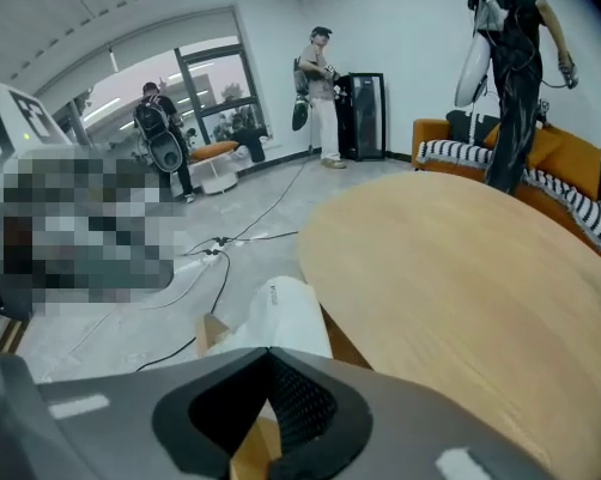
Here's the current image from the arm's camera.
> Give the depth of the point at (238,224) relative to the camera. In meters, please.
1.304 m
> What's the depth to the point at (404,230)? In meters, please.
0.235 m
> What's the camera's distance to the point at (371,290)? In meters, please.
0.168 m
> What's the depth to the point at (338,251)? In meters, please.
0.218 m
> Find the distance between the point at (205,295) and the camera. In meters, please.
0.767 m
